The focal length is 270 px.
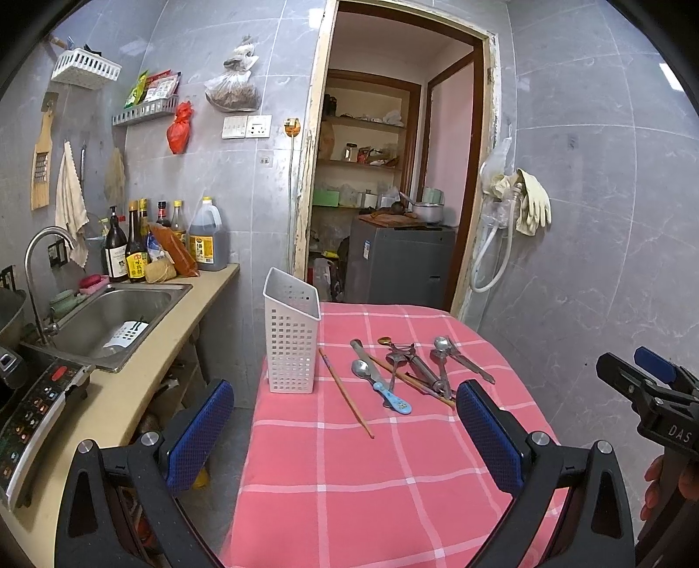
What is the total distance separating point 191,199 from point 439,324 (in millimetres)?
913

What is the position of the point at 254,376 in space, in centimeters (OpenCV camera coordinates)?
(-41.6, 32.9, 115.2)

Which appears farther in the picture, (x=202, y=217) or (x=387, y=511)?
(x=202, y=217)

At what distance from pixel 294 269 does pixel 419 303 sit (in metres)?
0.839

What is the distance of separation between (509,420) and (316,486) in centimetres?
25.8

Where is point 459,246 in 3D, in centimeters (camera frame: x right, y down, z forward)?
(51.4, -26.2, 111.8)

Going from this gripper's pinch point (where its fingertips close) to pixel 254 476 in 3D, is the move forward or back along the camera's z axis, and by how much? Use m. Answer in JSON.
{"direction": "forward", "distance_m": 0.121}

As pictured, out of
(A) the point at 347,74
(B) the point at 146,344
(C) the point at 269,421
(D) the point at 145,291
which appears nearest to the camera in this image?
(C) the point at 269,421

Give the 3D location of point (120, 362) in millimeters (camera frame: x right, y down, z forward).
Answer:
(-413, 107, 359)

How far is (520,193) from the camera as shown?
2.511ft

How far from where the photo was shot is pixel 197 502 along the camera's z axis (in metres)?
0.684

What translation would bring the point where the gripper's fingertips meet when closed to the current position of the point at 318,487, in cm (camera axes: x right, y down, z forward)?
(-3.0, 17.0, 11.9)

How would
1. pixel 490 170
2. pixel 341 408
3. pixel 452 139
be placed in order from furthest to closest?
1. pixel 452 139
2. pixel 490 170
3. pixel 341 408

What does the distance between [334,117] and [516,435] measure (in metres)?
2.321

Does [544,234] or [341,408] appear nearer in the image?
[341,408]

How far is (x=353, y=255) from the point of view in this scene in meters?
1.700

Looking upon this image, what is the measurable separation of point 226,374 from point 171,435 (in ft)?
3.941

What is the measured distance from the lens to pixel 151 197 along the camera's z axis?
771 millimetres

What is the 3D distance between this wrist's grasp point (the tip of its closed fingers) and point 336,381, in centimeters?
32.8

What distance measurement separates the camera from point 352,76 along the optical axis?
5.161 feet

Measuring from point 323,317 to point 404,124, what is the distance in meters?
2.024

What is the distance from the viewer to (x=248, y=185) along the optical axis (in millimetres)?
826

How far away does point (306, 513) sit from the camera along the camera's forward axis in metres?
0.217

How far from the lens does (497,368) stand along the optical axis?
1.553 ft

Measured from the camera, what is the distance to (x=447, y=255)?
4.759 ft

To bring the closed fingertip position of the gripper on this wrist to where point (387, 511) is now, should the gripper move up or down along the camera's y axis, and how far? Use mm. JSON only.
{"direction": "down", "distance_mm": 185}

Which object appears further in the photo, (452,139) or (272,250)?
(452,139)
